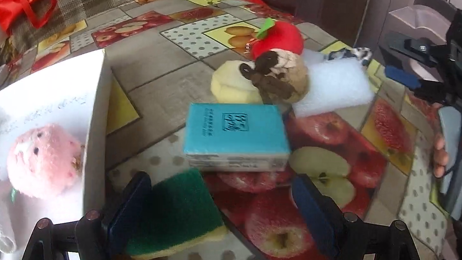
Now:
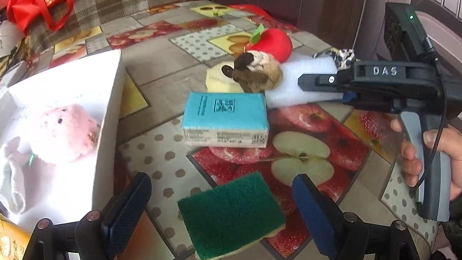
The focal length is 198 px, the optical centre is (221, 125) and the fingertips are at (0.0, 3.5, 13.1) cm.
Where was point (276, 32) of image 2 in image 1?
[285, 27]
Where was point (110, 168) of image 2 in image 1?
[100, 198]
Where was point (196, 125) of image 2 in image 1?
[202, 150]
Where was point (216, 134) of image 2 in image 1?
[227, 160]
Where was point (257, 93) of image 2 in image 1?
[275, 104]
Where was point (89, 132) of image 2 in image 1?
[72, 159]
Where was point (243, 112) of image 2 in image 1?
[258, 130]
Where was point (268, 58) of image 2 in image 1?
[295, 60]
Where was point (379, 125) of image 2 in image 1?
[395, 131]
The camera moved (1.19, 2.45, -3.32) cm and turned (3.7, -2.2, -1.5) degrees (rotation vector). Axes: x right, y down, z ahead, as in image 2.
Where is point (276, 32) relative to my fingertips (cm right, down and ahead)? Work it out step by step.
Match in image 1: (285, 27)
Lens distortion: too large to triangulate
Estimated depth ≈ 23.1 cm
Right of the camera ≈ 7.1 cm
Down from the camera ≈ -12.2 cm
Offset = (right, down, depth) − fingertips = (7.1, -12.2, 23.1) − (0.0, 3.5, 13.1) = (7.1, -15.7, 10.0) cm
Is that point where the fingertips would close? no
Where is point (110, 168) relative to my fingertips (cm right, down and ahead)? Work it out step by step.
Match in image 1: (100, 198)
Lens distortion: too large to triangulate
Estimated depth ≈ 13.9 cm
Right of the camera ≈ -9.0 cm
Down from the camera ≈ 3.5 cm
Offset = (right, down, depth) − fingertips = (-9.0, 3.5, 13.9) − (0.0, 3.5, 13.1) = (-9.0, 0.0, 0.8) cm
Is that point where the fingertips would close? no
